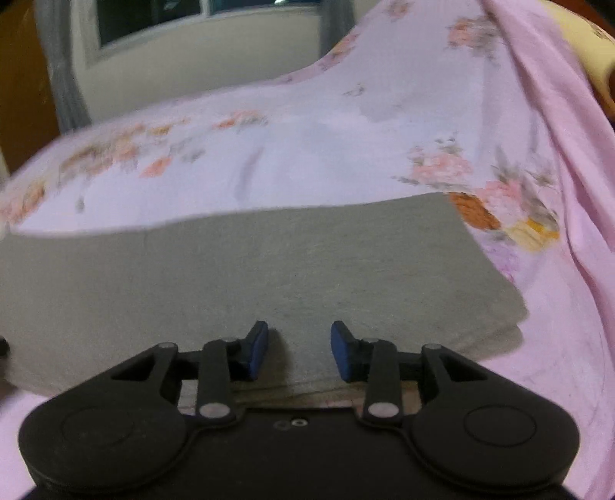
how much deeper in the frame is the spot at (349, 93) than the spot at (522, 205)
Roughly is fine.
25 centimeters
Tell which is farther away: the spot at (217, 95) or the spot at (175, 60).
The spot at (175, 60)
distance camera the spot at (311, 68)
Roughly is fine.
85 centimeters
please estimate depth for the spot at (90, 260)
Roughly is fine.
23 centimeters
